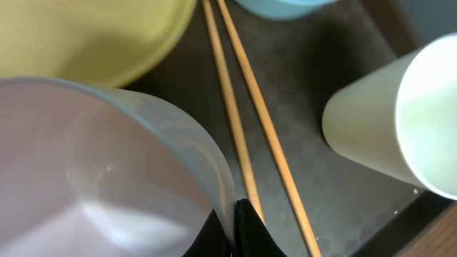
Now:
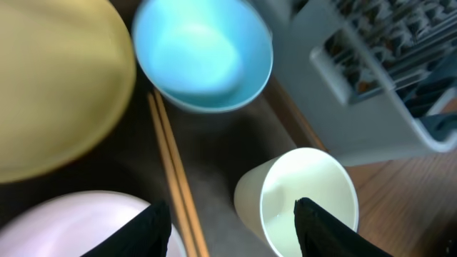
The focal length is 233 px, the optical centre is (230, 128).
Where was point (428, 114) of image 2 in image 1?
out of view
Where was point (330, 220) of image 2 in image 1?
on the gripper
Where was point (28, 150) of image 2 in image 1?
[93, 72]
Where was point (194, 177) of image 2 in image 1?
[274, 98]
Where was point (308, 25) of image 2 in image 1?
out of view
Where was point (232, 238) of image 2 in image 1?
[320, 168]
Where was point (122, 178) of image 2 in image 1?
[194, 101]
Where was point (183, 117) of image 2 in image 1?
[256, 26]
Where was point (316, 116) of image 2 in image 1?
[433, 13]
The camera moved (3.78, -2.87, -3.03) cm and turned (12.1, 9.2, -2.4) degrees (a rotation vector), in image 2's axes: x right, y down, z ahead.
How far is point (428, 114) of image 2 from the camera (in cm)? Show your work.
In image 1: out of view, so can't triangulate
Depth ≈ 21.2 cm
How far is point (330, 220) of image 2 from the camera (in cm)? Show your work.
In image 1: it moves with the camera, so can't triangulate
Depth ≈ 7.0 cm
